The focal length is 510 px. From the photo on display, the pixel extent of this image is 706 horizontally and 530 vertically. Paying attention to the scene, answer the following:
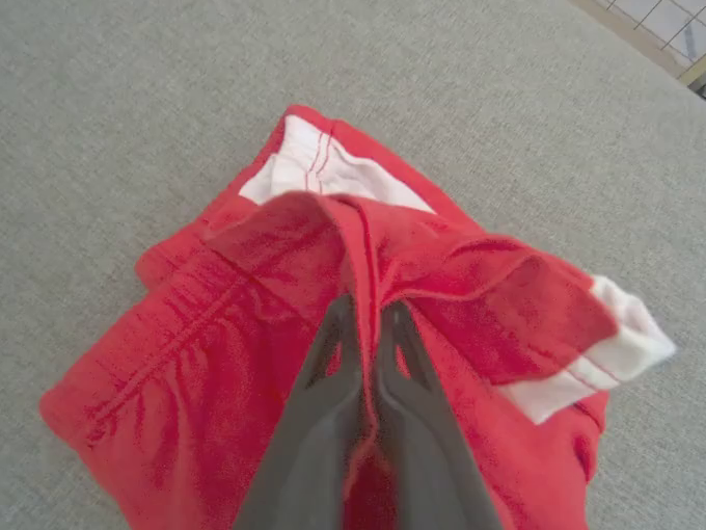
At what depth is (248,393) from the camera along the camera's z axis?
13.8 cm

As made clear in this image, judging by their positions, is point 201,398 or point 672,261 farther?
point 672,261

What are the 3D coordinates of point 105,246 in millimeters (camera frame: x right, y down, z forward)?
(-89, -7, 184)

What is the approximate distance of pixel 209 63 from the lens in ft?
0.71

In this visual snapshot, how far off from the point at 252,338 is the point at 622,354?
0.09 meters

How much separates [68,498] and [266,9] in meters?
0.21

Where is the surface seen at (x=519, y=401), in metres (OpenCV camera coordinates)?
(0.040, 0.033, 0.124)

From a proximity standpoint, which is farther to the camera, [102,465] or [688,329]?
[688,329]

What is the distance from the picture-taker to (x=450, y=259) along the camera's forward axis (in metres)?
0.12

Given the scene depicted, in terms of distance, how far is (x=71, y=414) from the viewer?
140 mm

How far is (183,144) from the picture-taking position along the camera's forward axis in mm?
202

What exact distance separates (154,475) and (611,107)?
0.27 metres

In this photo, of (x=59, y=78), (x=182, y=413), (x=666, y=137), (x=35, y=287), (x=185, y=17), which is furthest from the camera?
(x=666, y=137)

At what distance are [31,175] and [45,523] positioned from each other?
0.394ft

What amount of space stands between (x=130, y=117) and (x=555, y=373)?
7.02 inches

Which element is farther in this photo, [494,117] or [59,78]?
[494,117]

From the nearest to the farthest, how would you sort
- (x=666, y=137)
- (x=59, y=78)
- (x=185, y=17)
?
(x=59, y=78) → (x=185, y=17) → (x=666, y=137)

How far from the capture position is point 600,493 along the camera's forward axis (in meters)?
0.19

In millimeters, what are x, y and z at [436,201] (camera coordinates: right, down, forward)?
(30, -23, 186)

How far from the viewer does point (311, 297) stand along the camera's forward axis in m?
0.14

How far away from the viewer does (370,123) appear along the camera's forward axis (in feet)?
0.73

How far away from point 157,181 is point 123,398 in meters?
0.09

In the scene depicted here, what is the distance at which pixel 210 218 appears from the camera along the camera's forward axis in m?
0.17
